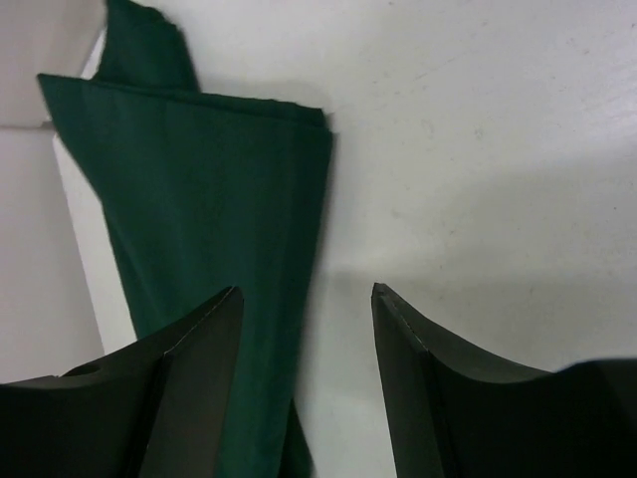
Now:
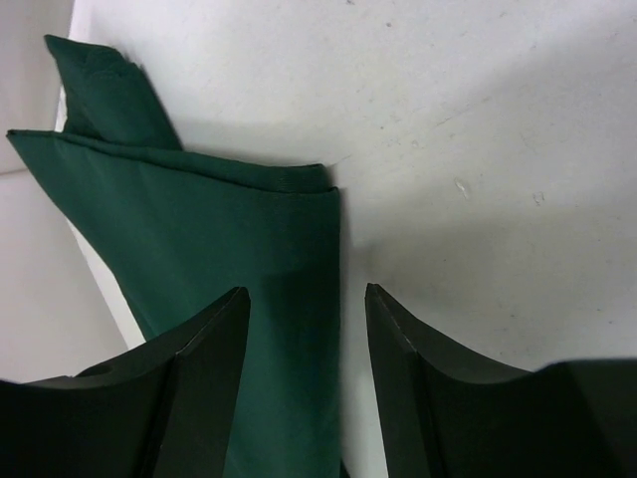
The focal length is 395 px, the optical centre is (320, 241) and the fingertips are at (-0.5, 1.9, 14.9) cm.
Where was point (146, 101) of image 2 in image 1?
[180, 56]
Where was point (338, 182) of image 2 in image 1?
[333, 128]
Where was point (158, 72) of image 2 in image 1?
[195, 35]
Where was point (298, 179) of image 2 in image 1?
[304, 117]
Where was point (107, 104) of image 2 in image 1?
[147, 51]
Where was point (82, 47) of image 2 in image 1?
[135, 2]
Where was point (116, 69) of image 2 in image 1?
[160, 25]
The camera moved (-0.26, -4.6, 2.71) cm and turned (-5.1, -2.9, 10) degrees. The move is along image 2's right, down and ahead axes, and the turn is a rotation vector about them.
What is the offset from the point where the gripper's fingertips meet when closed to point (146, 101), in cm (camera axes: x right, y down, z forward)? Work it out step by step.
Match in image 1: (180, 56)
Lens distortion: small
Without the rotation = (180, 56) rotated by (5.1, 2.9, -10) degrees = (163, 42)
Disparity in y = 42 - 101 = -59 px
Pixels from centre = 42 - 241 = -199 px
Depth = (focal length * move down - pixels from centre * move ahead) / disparity = (395 * (-4.6) - (-199) * 2.71) / (-59) = (-1817 - (-539.29)) / (-59) = -1277.71 / (-59) = 21.7 cm
Right of the camera: about -9.7 cm
Down from the camera: about -7.8 cm
Offset = (right, down, depth) - fingertips = (-9.7, -7.8, 21.7) - (-0.5, 1.9, 14.9) = (-9.2, -9.7, 6.8) cm
Would closing now pinch that exact spot? no
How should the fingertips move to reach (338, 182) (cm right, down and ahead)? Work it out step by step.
Match in image 1: (333, 128)
Lens distortion: small
Without the rotation = (333, 128) rotated by (5.1, 2.9, -10) degrees = (330, 86)
Disparity in y = 86 - 182 = -96 px
Pixels from centre = 86 - 241 = -155 px
Depth = (focal length * move down - pixels from centre * move ahead) / disparity = (395 * (-4.6) - (-155) * 2.71) / (-96) = (-1817 - (-420.05)) / (-96) = -1396.95 / (-96) = 14.6 cm
Right of the camera = (x - centre x) * depth / focal length = (338 - 320) * 14.6 / 395 = 0.7 cm
Down from the camera = (y - centre y) * depth / focal length = (182 - 241) * 14.6 / 395 = -2.2 cm
Offset = (right, down, depth) - fingertips = (0.7, -2.2, 14.6) - (-0.5, 1.9, 14.9) = (1.2, -4.1, -0.3) cm
Would closing now pinch that exact spot? no
